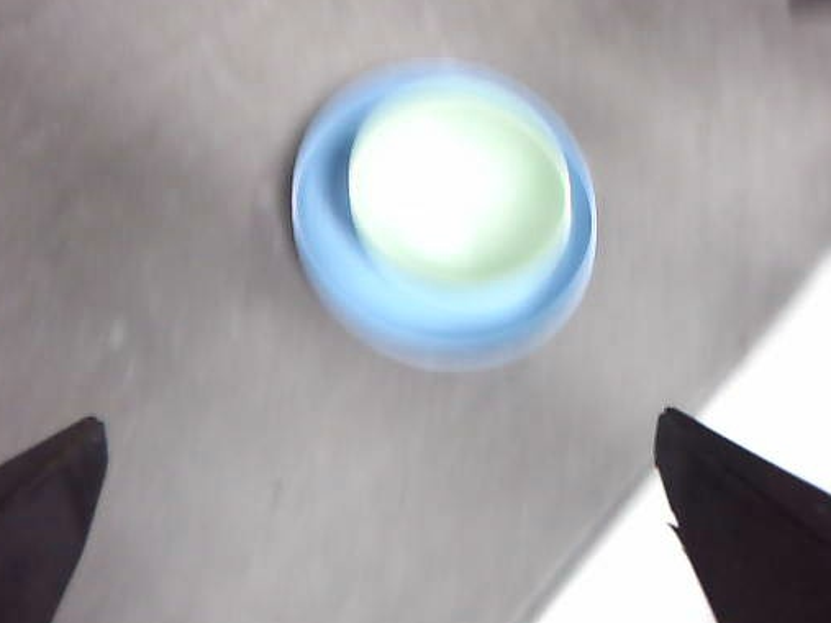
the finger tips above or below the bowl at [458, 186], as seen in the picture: below
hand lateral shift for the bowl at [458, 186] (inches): 1.9 right
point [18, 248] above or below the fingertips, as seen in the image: above
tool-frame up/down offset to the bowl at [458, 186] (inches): 2.5 down
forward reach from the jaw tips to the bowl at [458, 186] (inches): 15.2
